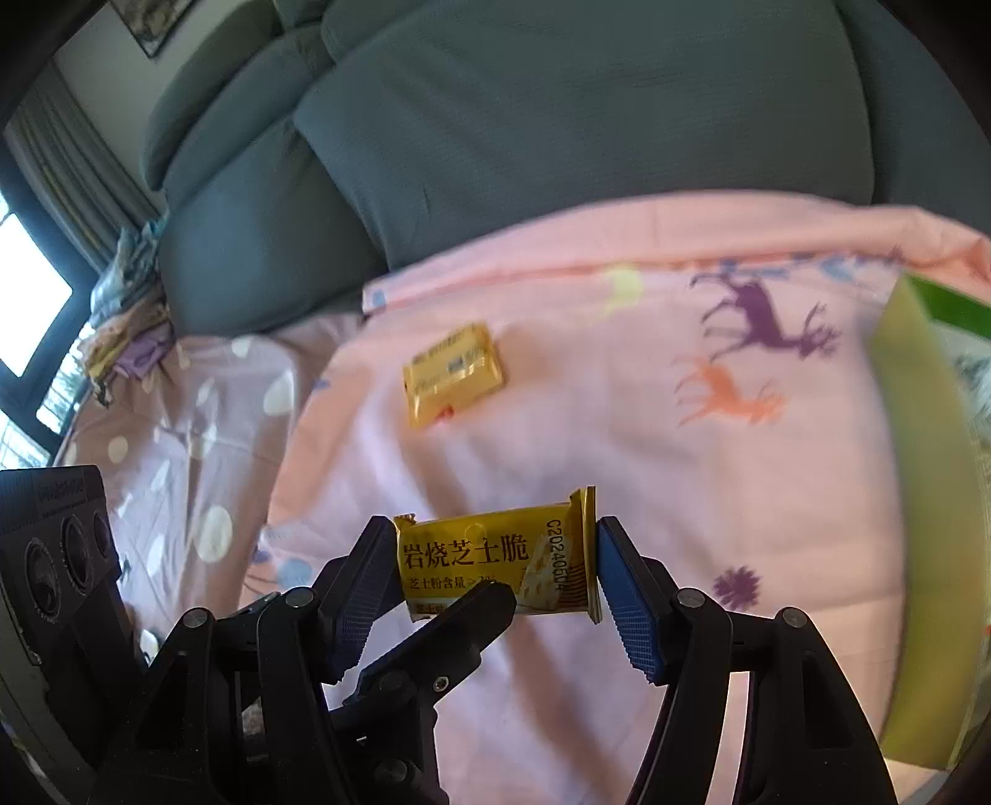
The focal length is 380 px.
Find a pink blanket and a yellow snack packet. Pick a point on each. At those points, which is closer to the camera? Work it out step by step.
Pink blanket: pixel (679, 345), depth ≈ 24.8 cm
Yellow snack packet: pixel (445, 378), depth ≈ 28.9 cm
Comparison: 24.8 < 28.9
Closer: pink blanket
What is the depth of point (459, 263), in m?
0.40
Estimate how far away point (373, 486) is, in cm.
29.1
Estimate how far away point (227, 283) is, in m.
0.51
